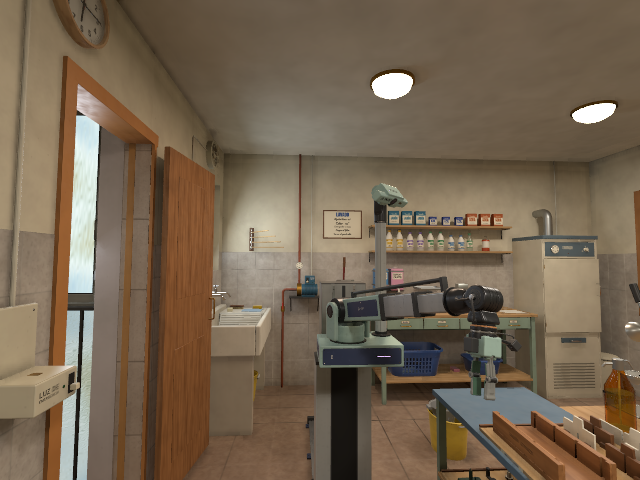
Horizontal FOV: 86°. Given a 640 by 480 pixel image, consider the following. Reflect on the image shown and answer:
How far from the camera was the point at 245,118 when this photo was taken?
9.698ft

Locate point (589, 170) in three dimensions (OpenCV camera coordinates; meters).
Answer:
(3.276, -0.845, 4.191)

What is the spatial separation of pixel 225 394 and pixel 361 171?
106.08 inches

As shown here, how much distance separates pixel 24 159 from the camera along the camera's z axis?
3.544 ft

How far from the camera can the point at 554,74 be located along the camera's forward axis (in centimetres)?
223.4

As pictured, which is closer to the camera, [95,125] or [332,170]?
[95,125]

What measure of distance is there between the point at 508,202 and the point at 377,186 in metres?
3.210

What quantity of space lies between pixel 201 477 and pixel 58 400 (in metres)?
1.572

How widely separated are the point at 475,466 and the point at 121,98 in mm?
3070

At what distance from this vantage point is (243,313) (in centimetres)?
345.2

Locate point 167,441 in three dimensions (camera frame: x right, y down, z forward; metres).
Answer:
(-0.876, 1.157, 1.980)

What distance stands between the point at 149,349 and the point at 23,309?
0.990 metres

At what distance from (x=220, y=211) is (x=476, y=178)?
118.07 inches

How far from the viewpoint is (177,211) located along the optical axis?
6.874 feet

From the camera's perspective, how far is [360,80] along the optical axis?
2321 millimetres

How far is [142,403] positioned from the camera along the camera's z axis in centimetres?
191.8

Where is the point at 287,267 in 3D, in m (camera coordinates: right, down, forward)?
(-0.368, 0.311, 3.900)

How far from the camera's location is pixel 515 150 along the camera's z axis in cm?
377.7

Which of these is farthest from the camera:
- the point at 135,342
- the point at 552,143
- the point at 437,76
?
the point at 552,143

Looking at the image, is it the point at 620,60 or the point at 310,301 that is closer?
the point at 620,60

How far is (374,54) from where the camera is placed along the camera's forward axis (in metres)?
2.027

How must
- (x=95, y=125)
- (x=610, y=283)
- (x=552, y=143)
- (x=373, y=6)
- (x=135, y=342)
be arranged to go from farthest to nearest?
(x=610, y=283) > (x=552, y=143) > (x=95, y=125) > (x=135, y=342) > (x=373, y=6)

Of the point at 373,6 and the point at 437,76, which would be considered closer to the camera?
the point at 373,6
